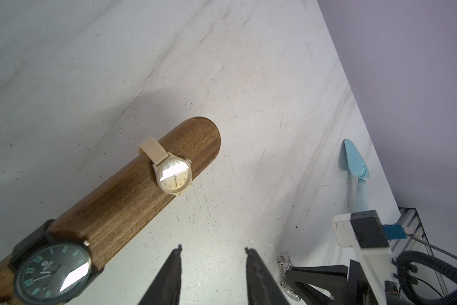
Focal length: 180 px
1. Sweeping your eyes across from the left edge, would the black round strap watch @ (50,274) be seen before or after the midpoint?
before
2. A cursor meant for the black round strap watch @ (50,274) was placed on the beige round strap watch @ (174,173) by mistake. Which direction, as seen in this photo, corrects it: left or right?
left
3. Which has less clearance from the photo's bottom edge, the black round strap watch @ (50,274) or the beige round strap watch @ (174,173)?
the black round strap watch
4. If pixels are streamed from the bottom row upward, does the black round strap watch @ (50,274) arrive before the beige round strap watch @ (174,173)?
yes
